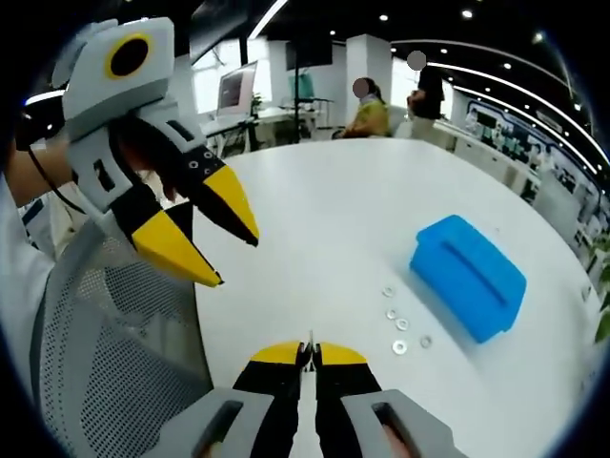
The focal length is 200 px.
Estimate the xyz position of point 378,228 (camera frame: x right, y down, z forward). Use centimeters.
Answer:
(11.6, -2.4, 31.4)

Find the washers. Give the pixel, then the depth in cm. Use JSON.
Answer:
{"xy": [400, 325], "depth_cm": 19.0}

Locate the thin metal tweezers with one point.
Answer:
[311, 344]

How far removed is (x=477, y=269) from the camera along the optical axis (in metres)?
0.23

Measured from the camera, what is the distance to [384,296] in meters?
0.22

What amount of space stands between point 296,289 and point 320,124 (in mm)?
4852

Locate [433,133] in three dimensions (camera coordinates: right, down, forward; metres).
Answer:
(2.062, -1.805, 2.469)

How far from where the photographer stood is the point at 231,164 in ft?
1.86

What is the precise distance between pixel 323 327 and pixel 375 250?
0.14 metres

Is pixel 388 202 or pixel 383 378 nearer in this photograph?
pixel 383 378

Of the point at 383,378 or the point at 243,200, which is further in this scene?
the point at 383,378

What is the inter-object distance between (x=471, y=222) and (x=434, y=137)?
3306mm

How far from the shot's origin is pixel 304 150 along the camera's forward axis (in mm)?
636

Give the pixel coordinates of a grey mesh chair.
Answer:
[105, 354]

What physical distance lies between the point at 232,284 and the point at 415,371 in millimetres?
232

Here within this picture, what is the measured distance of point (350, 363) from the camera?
77mm

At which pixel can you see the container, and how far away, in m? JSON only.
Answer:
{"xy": [469, 276], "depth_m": 0.226}

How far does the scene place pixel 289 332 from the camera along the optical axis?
19.1 cm

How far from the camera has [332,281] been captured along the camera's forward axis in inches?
9.39

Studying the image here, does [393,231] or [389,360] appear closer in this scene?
[389,360]

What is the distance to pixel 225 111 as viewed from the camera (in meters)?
0.70
